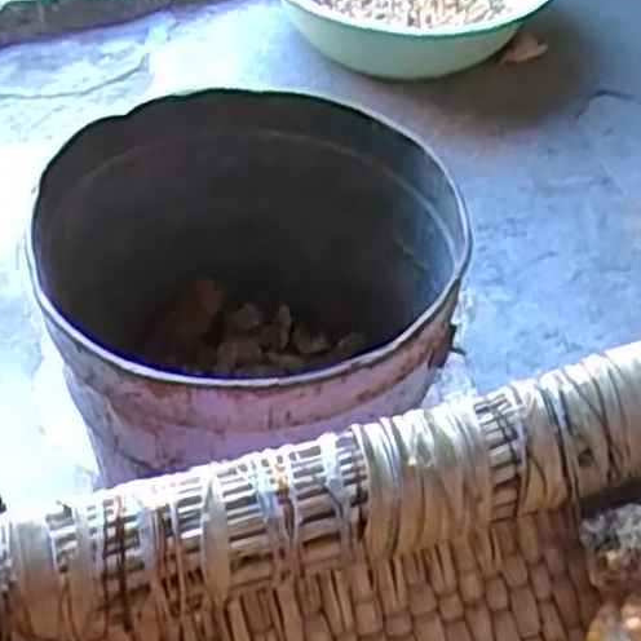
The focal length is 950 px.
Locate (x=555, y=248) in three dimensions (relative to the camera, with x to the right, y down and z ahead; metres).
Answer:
(0.221, -0.067, 0.896)

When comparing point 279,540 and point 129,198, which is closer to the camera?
point 279,540

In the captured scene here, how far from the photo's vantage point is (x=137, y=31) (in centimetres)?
106.6

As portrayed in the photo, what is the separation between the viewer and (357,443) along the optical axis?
0.998 ft

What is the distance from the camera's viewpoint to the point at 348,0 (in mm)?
1089

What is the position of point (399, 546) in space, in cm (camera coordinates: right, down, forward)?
(2.5, 7.1, 30.3)

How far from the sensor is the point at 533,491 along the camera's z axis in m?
0.31

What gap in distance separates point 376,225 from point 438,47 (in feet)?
1.38

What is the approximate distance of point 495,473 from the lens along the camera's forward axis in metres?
0.30

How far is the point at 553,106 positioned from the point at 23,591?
902 millimetres

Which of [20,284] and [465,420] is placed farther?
[20,284]

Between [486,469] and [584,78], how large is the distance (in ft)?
2.87

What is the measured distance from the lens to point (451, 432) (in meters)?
0.30

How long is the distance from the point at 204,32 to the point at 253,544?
2.935ft

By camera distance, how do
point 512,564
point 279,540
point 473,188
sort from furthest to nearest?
point 473,188 > point 512,564 > point 279,540

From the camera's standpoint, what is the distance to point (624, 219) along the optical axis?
91.1 cm

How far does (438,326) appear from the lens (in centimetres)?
51.7

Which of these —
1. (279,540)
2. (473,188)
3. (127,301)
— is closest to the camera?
(279,540)

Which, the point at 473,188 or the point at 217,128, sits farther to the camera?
the point at 473,188

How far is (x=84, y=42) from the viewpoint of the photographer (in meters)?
1.04

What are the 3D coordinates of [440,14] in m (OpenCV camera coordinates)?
(0.138, -0.353, 1.094)

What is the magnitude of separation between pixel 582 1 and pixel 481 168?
1.170 ft

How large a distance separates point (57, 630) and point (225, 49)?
0.89 meters
